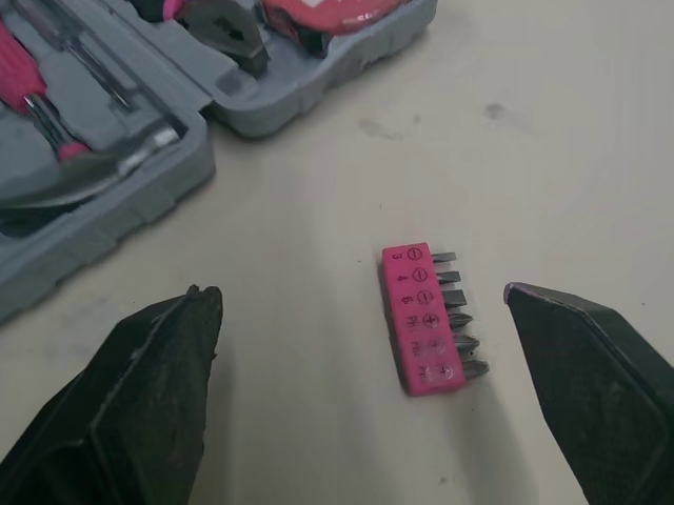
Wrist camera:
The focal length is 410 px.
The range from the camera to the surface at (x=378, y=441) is one hundred twenty millimetres.
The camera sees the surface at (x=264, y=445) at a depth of one hundred twenty millimetres.
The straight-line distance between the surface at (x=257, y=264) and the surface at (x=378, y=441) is seventy-three millimetres.
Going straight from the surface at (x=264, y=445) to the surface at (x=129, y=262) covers eighty-five millimetres.
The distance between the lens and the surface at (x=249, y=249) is one hundred fifty-five millimetres.
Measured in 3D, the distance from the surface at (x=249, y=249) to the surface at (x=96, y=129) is eighty-three millimetres.
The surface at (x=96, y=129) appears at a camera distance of one hundred sixty-eight millimetres.
